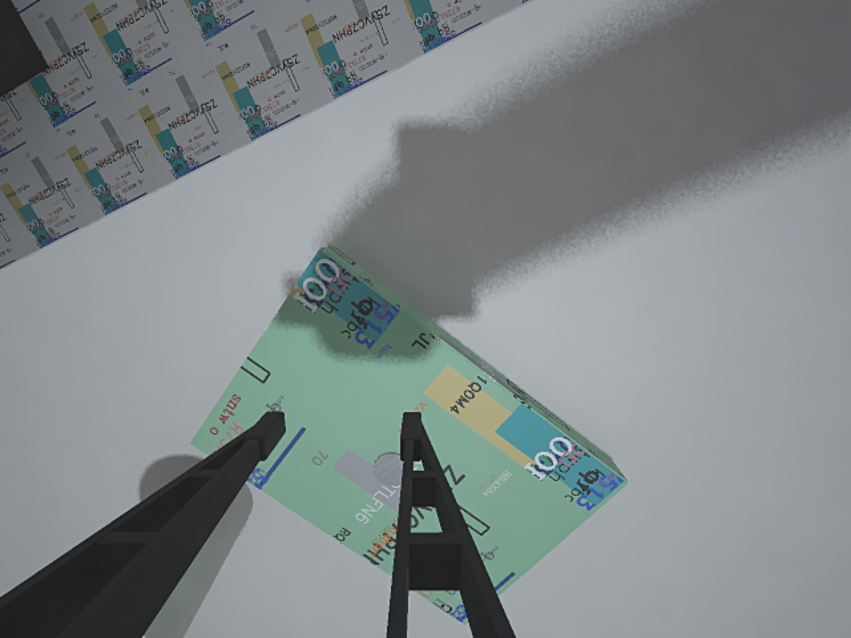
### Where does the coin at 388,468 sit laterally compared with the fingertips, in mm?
right by 3

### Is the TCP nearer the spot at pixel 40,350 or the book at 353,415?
book at 353,415

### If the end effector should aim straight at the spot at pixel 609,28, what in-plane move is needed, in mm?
right by 119 and up by 158

